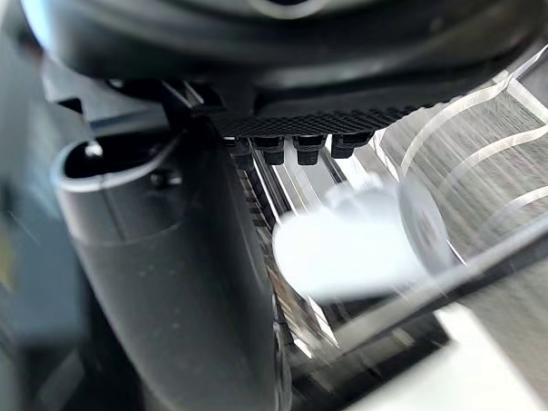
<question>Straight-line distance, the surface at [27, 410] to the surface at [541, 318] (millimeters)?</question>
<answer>721 millimeters</answer>
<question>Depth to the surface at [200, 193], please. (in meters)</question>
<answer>0.054 meters</answer>
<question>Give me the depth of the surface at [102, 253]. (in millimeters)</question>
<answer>49 millimeters</answer>
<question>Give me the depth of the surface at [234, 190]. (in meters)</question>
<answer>0.065 meters</answer>
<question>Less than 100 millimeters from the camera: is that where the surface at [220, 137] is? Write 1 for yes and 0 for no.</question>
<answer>1</answer>
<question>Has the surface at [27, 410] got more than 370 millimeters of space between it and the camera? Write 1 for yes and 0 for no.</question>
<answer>0</answer>
